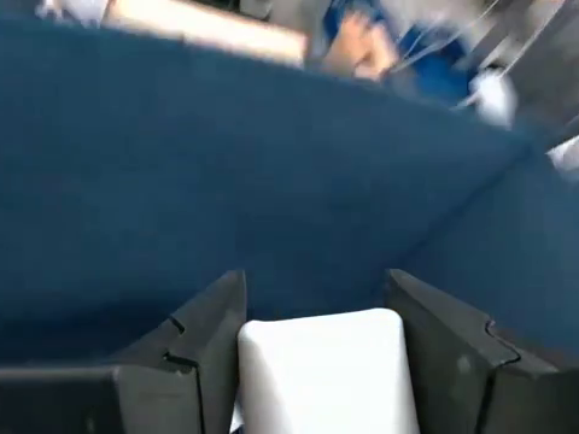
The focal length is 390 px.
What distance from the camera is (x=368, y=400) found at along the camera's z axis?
78mm

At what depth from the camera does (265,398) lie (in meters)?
0.075

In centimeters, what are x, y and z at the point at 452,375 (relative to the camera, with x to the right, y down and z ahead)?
(2.9, 2.8, 7.0)

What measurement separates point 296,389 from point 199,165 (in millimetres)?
130

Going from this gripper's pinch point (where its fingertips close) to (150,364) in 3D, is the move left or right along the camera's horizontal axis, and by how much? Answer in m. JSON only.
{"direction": "left", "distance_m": 0.027}

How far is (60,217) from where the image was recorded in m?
0.185

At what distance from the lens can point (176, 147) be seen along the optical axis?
17.2 centimetres

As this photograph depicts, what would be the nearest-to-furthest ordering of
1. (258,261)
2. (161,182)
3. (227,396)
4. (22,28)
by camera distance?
(227,396)
(22,28)
(161,182)
(258,261)

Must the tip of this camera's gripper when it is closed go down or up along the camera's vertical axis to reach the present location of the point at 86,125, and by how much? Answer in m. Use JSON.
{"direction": "up", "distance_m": 0.055}

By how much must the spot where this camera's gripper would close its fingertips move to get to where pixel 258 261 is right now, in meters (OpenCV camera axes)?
(-0.027, 0.011, 0.149)

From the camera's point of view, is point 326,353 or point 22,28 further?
point 22,28

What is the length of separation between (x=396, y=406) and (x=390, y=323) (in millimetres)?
16

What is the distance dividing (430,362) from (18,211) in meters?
0.184

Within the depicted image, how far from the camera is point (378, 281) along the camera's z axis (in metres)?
0.315

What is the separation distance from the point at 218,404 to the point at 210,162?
0.422ft

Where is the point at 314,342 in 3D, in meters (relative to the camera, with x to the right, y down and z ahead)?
(0.005, 0.026, 0.079)

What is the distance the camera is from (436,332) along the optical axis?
0.244ft

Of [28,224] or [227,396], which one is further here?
[28,224]

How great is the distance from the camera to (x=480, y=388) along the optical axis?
0.203 feet

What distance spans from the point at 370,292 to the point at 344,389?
25.4 cm

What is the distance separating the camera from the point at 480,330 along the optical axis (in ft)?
0.223

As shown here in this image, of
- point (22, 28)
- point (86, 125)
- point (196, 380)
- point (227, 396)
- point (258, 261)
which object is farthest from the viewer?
point (258, 261)

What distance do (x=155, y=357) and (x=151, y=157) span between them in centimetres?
13.0

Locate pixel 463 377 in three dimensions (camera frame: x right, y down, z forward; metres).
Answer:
(0.029, 0.027, 0.066)

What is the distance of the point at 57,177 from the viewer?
168 millimetres

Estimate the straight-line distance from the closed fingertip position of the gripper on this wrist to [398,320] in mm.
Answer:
29

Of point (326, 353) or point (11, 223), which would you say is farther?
point (11, 223)
